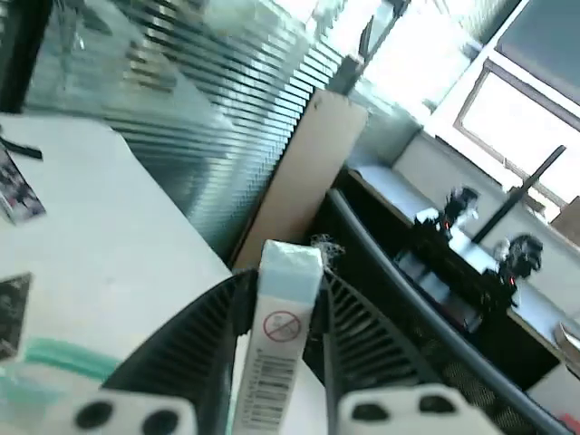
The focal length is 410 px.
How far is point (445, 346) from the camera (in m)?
0.555
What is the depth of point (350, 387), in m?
0.083
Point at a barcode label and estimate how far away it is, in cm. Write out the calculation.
Location: (273, 372)
Endpoints: (248, 387), (287, 397)
Apparent span = √((287 - 248)² + (397 - 387)²) = 40 px
Real span ≈ 1.3 cm
Distance = focal length × real span / apparent span = 410 × 1.3 / 40 = 13.3 cm
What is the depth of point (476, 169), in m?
1.894
